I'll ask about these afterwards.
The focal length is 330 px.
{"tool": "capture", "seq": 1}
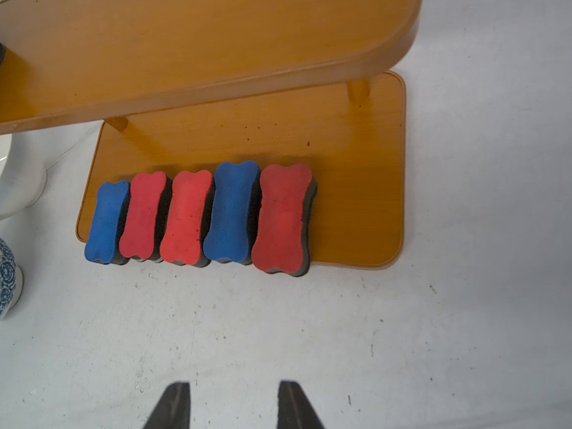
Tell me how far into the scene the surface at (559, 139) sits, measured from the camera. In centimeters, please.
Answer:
I'd say 22.3 centimeters.
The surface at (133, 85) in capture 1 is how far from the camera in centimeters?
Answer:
The surface at (133, 85) in capture 1 sits about 13.6 centimeters away.
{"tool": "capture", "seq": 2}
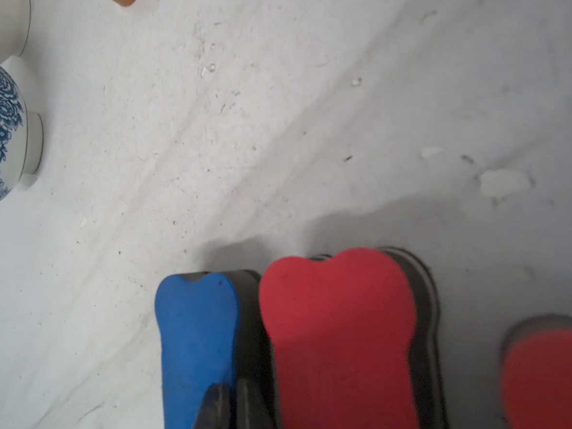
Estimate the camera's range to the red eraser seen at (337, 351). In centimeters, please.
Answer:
Approximately 7.4 centimeters.
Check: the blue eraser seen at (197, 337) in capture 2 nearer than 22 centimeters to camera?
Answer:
Yes
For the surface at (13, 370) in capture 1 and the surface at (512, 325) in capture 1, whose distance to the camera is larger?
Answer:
That's the surface at (13, 370) in capture 1.
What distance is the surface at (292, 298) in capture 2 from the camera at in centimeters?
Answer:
I'd say 8.1 centimeters.
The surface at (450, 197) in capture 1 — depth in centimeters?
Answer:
That's 22.9 centimeters.
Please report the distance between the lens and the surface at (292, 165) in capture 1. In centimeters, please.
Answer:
That's 23.3 centimeters.
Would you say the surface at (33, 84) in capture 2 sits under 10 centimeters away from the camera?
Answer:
No
